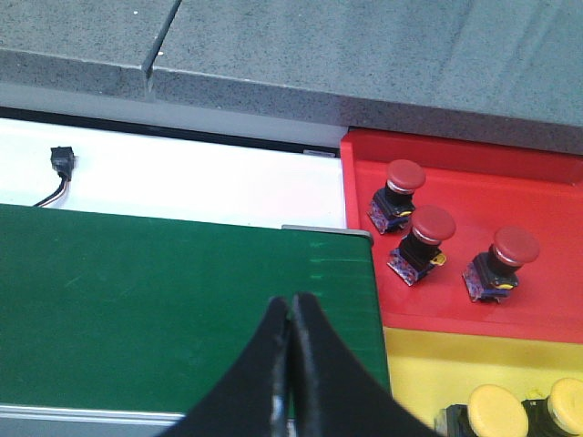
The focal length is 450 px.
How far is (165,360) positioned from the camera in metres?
0.289

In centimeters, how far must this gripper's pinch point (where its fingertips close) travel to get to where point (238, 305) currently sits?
21.3

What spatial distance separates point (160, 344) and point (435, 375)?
0.226m

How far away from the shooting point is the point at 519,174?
545 mm

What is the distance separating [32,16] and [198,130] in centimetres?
20.9

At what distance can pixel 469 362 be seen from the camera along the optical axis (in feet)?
1.260

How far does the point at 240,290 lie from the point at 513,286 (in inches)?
9.52

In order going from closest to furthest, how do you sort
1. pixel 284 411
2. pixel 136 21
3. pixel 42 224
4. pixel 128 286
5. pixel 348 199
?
pixel 284 411 < pixel 128 286 < pixel 42 224 < pixel 348 199 < pixel 136 21

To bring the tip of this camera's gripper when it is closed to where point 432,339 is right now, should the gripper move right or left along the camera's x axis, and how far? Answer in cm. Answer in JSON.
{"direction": "right", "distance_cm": 11.5}

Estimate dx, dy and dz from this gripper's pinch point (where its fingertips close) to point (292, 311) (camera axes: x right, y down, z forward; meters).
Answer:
(-0.002, -0.008, -0.014)

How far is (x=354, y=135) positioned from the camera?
511 mm

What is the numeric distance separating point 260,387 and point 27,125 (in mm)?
541

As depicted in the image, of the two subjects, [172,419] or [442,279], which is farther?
[442,279]

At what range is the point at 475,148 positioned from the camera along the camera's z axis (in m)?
0.518

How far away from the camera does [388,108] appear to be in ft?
1.563

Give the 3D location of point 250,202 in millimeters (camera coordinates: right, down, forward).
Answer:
(-42, -6, 480)

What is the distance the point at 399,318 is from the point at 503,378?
0.102 meters

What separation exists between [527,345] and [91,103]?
0.494 meters

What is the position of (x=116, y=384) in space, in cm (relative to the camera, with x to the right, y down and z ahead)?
(-10.5, 10.8, 27.6)

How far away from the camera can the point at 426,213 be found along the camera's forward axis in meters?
0.392

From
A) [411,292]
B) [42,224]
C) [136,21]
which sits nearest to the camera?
[42,224]

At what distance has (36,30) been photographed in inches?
18.56

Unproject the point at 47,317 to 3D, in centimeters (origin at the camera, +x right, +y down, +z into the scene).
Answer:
(-15.9, 7.2, 29.8)

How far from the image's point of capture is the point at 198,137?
0.534m

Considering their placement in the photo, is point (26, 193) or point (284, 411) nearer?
point (284, 411)

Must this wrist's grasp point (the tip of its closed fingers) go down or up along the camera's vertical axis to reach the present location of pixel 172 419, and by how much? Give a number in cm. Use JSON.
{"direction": "down", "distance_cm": 9.4}
